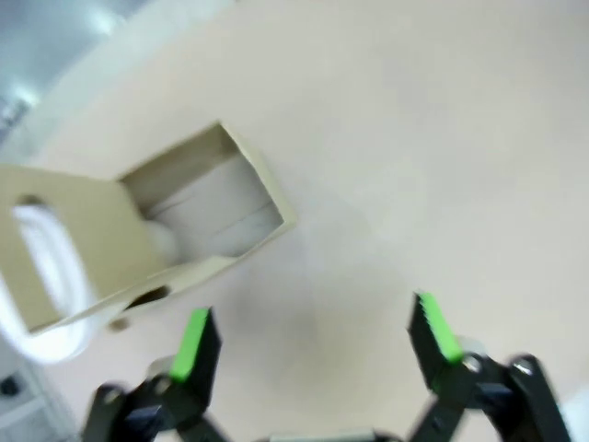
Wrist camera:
Can you tell if the surface at column 88, row 382 is more than 70 centimetres away from the camera? Format: JSON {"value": false}
Work out how far the surface at column 386, row 267 is from the camera's viewpoint. I need it in cm. Format: JSON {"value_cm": 29.3}
i need the depth for the surface at column 327, row 134
I need it in cm. Format: JSON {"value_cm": 30.1}
Report the depth value at the surface at column 357, row 13. I need it in cm. Format: JSON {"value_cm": 30.0}
Find the depth of the surface at column 116, row 149. I need it in cm. Format: JSON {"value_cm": 32.5}
does the surface at column 250, row 262 sit further than 20 centimetres away from the lens
Format: JSON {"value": true}
